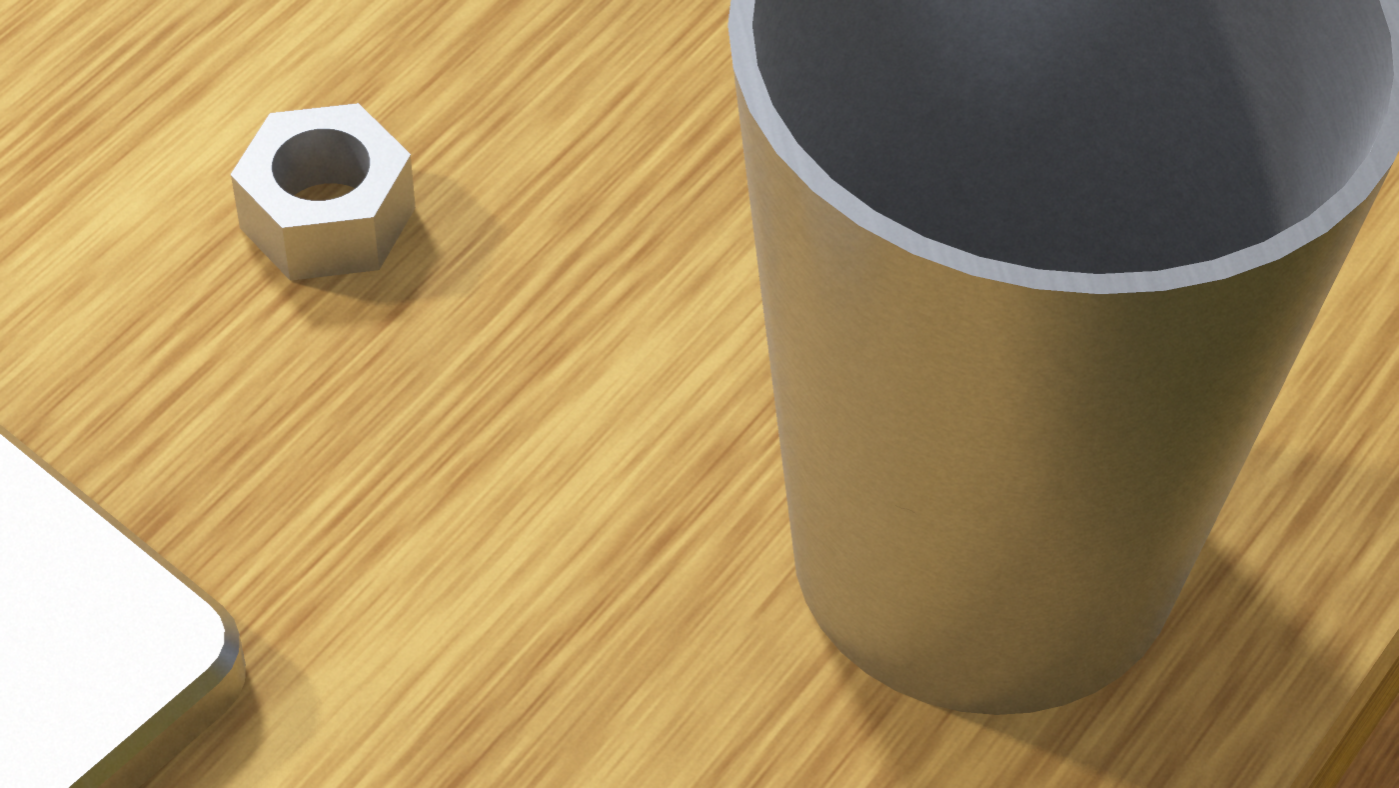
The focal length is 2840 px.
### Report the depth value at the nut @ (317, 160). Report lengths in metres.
That's 0.48 metres.

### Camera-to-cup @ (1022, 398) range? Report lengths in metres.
About 0.34 metres.

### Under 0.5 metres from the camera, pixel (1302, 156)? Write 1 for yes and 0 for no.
1

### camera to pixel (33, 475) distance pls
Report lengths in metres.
0.43 metres or so.

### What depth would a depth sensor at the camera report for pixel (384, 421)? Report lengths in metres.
It's 0.45 metres away.

